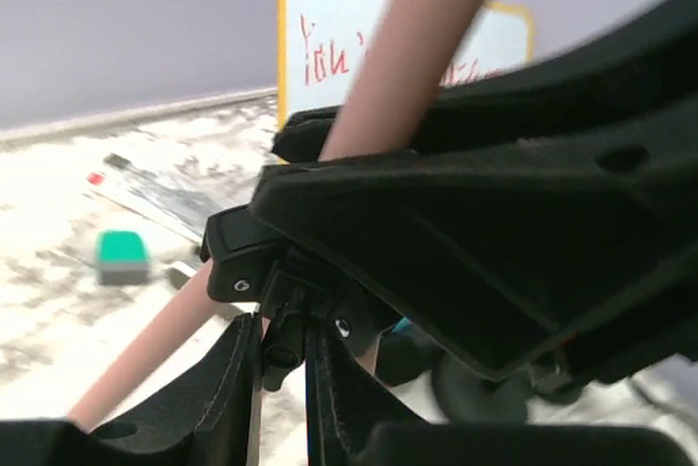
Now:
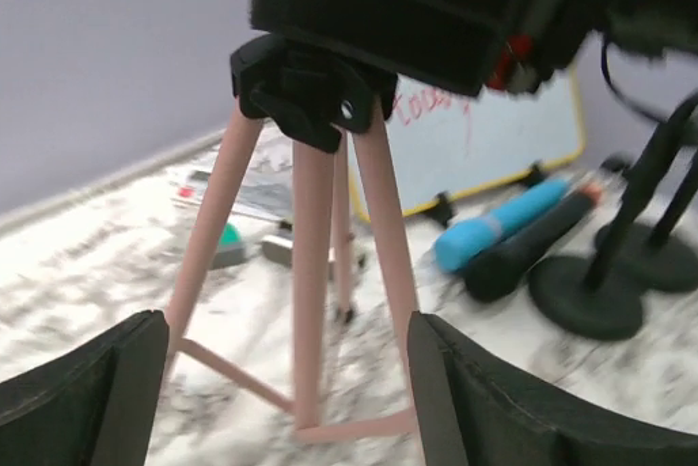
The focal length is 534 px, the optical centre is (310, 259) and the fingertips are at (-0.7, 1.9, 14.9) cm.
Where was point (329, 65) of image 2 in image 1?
[335, 281]
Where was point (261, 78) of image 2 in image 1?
[244, 268]
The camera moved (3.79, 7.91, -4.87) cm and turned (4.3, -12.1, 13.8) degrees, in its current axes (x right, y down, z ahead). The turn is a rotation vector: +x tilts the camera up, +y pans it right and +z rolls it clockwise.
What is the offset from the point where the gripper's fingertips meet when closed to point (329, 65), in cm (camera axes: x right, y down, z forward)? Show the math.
Match in image 1: (335, 281)
Lens distortion: small
Corrected for the turn = (335, 281) rotated by (-4.3, 12.1, -13.8) degrees = (460, 302)
Shift in y = 302 − 65 = 237 px
Pixels from centre = 302 − 259 = 43 px
Depth = (focal length × move down − pixels from centre × move ahead) ÷ shift = (534 × 7.91 − 43 × (-4.87)) ÷ 237 = (4223.94 − (-209.41)) ÷ 237 = 4433.35 ÷ 237 = 18.7 cm
Right of the camera = (x − centre x) × depth ÷ focal length = (329 − 310) × 18.7 ÷ 534 = 0.7 cm
Down from the camera = (y − centre y) × depth ÷ focal length = (65 − 259) × 18.7 ÷ 534 = -6.8 cm
Offset = (right, down, depth) − fingertips = (0.7, -6.8, 18.7) − (-0.7, 1.9, 14.9) = (1.4, -8.7, 3.8) cm
Between the fingers? no
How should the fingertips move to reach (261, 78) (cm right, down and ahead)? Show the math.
Match in image 1: (244, 268)
Lens distortion: small
Corrected for the turn = (244, 268) rotated by (-4.3, 12.1, -13.8) degrees = (365, 310)
Shift in y = 310 − 78 = 232 px
Pixels from centre = 310 − 259 = 51 px
Depth = (focal length × move down − pixels from centre × move ahead) ÷ shift = (534 × 7.91 − 51 × (-4.87)) ÷ 232 = (4223.94 − (-248.37)) ÷ 232 = 4472.31 ÷ 232 = 19.3 cm
Right of the camera = (x − centre x) × depth ÷ focal length = (261 − 310) × 19.3 ÷ 534 = -1.8 cm
Down from the camera = (y − centre y) × depth ÷ focal length = (78 − 259) × 19.3 ÷ 534 = -6.5 cm
Offset = (right, down, depth) − fingertips = (-1.8, -6.5, 19.3) − (-0.7, 1.9, 14.9) = (-1.1, -8.4, 4.4) cm
Between the fingers? no
